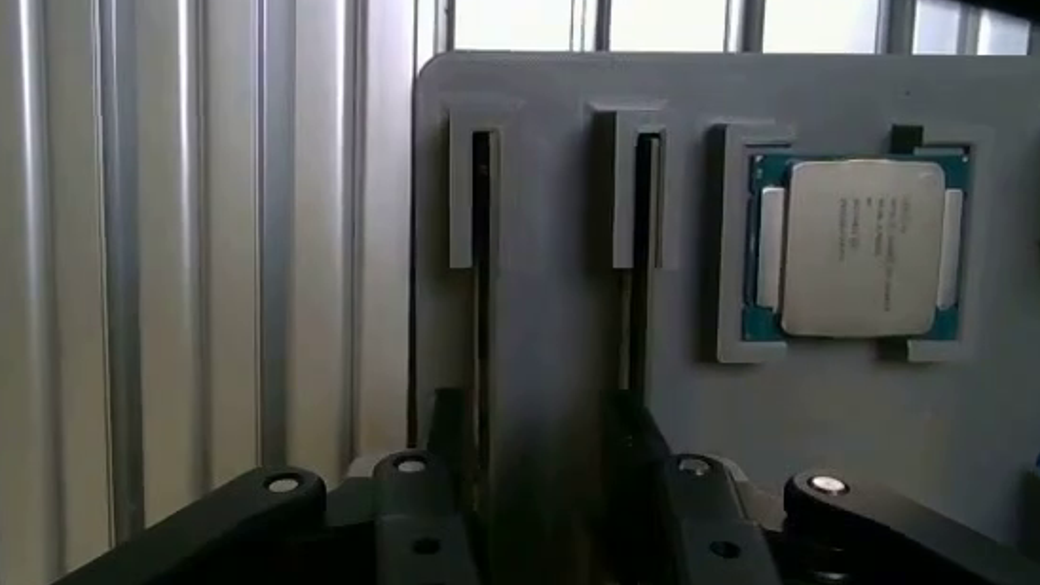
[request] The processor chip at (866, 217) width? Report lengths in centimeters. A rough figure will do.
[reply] about 4 centimeters
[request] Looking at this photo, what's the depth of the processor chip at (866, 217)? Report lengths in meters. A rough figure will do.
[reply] about 0.18 meters
